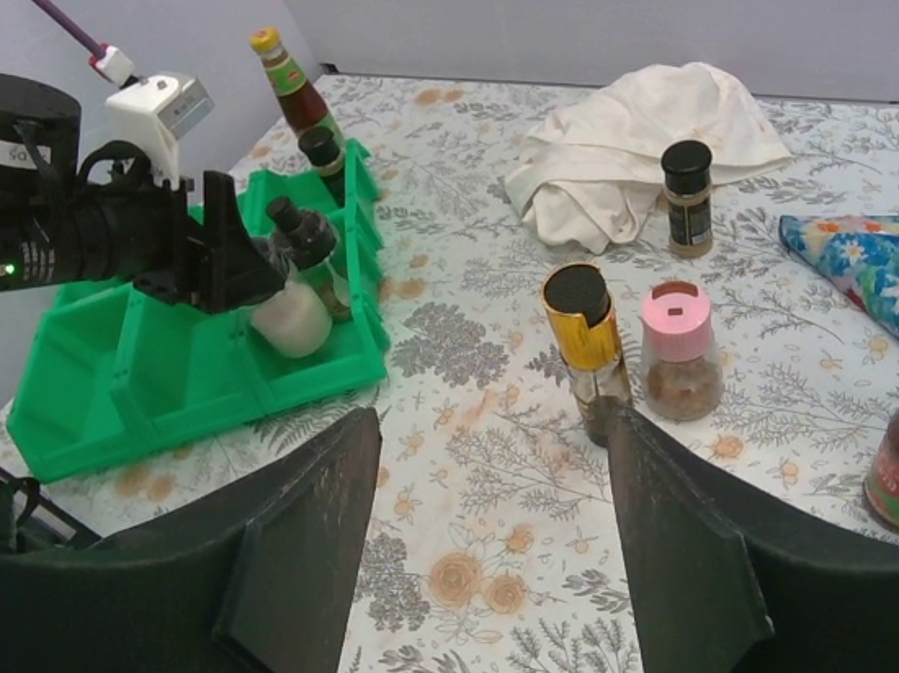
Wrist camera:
30 centimetres forward along the gripper axis — would that still leave it short of the pink-capped jar? Reply YES or NO.
Answer:
NO
Work out how far the gripper fingertips are from the black-capped bottle at pixel x=687, y=160. Answer in cm. Just the number.
Answer:
43.9
hmm, the pink-capped jar... left of my hand or right?
Answer:
right
